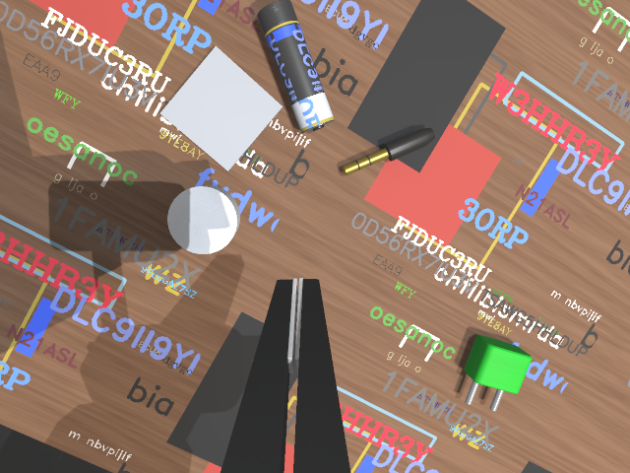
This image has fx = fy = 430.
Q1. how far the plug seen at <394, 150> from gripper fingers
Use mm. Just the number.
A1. 138

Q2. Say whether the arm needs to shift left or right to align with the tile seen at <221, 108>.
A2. left

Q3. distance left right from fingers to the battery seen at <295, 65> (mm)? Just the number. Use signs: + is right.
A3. -6

